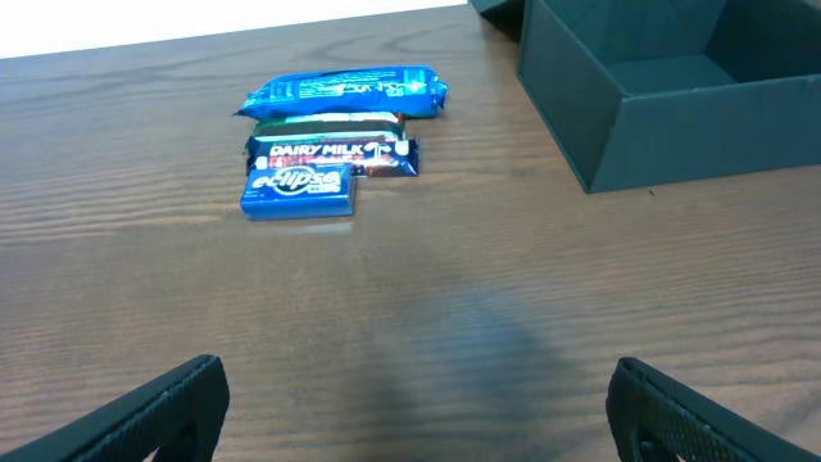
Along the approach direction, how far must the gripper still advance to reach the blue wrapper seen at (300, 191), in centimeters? I'd say 20.8 cm.
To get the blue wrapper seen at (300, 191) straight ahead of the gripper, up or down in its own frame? You'd move down.
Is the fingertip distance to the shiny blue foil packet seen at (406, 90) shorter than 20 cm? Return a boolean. False
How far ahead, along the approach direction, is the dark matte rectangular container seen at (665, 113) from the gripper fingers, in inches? That'd be 7.6 in.
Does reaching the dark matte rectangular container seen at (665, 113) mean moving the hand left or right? Going by the photo, right.
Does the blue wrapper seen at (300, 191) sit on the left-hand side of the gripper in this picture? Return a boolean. True
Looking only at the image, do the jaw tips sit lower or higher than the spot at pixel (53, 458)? In the image, the jaw tips appear higher than the spot at pixel (53, 458).
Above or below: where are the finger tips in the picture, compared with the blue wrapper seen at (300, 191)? The finger tips appear below the blue wrapper seen at (300, 191) in the picture.
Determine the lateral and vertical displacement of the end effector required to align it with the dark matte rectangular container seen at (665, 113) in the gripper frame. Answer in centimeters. You'd move 15.8 cm right and 2.4 cm up.
